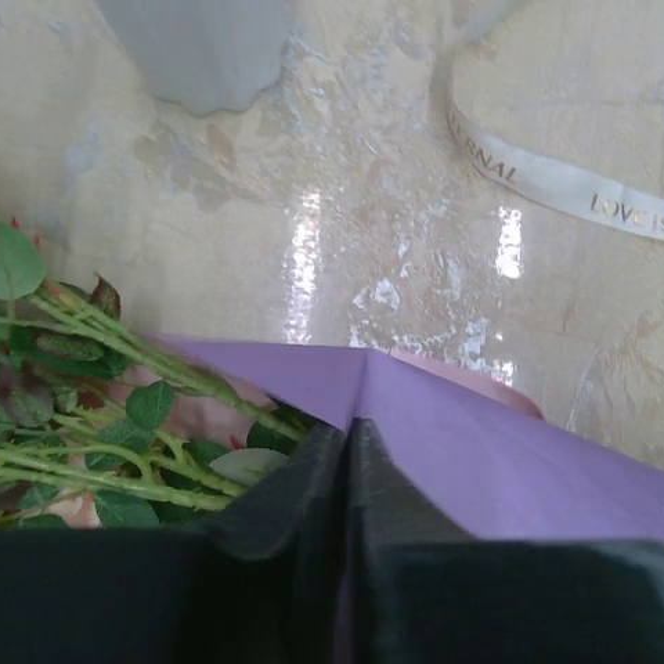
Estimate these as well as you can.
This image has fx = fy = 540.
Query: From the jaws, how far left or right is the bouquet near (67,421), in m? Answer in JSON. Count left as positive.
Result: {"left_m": 0.124}
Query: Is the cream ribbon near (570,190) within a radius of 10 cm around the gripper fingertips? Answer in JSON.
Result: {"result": false}
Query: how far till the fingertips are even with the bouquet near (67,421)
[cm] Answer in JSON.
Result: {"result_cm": 4.5}
